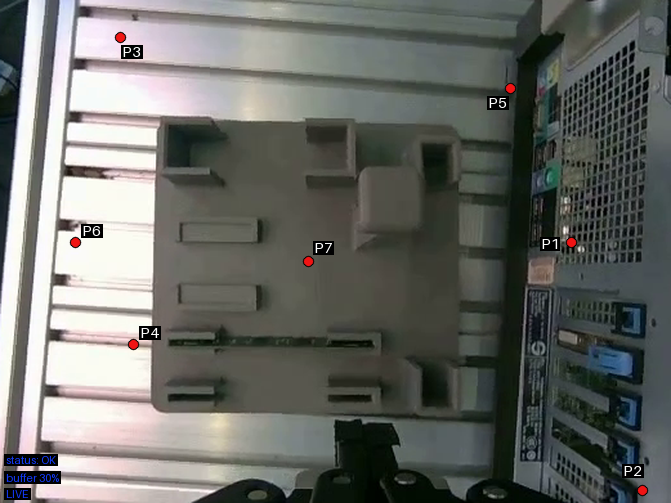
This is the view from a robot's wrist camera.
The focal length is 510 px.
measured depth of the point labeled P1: 29.8 cm
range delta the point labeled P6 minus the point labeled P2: 14.6 cm
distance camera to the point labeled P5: 37.7 cm
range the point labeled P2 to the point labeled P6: 36.7 cm
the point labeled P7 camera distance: 36.0 cm
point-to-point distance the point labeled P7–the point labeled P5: 19.7 cm
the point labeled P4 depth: 36.4 cm
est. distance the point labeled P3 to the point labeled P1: 34.0 cm
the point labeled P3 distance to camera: 37.0 cm
